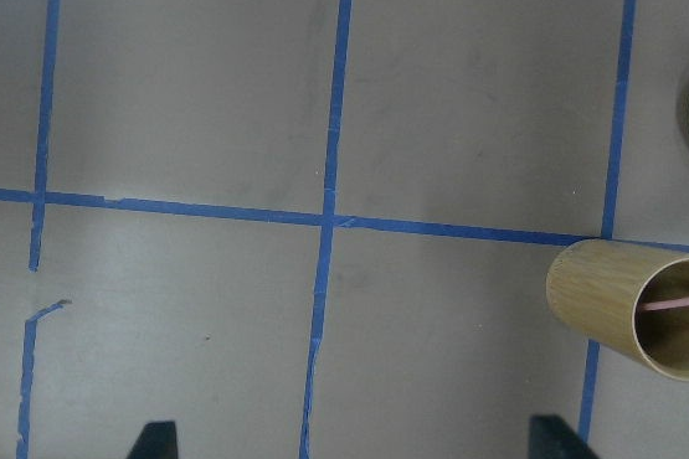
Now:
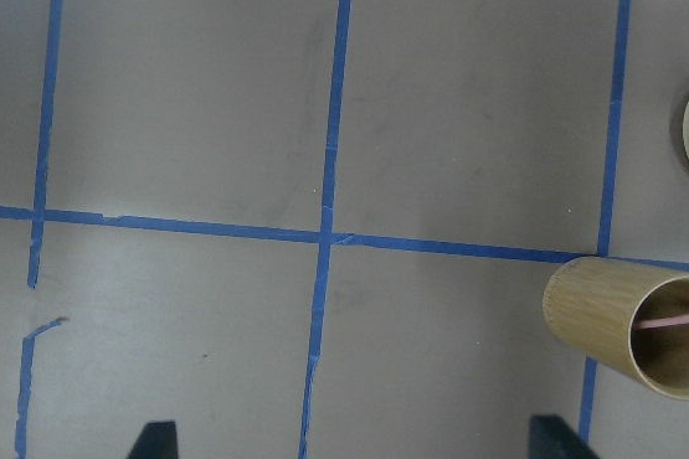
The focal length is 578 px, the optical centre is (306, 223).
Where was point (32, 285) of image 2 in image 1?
[34, 268]
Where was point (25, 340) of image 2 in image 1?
[27, 322]
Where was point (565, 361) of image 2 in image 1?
[568, 344]
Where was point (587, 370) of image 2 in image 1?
[590, 353]
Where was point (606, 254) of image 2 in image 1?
[610, 237]
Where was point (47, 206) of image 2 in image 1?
[48, 188]
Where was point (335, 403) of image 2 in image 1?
[337, 386]
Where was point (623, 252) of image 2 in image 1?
[628, 234]
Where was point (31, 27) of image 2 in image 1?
[30, 7]
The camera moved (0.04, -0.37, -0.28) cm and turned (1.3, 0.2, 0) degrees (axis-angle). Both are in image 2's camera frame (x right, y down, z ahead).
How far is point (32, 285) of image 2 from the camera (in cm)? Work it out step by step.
Same point in image 1: (34, 268)
Lens distortion: small
Corrected for the turn = (34, 268) rotated by (-1.3, -0.2, 0) degrees = (31, 281)
Disparity in y = 281 − 285 = -4 px, too small to triangulate
Depth by eye ≈ 49.6 cm
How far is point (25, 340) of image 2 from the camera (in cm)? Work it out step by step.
Same point in image 1: (27, 322)
Lens distortion: small
Corrected for the turn = (27, 322) rotated by (-1.3, -0.2, 0) degrees = (23, 336)
Disparity in y = 336 − 340 = -4 px, too small to triangulate
Depth by eye ≈ 49.7 cm
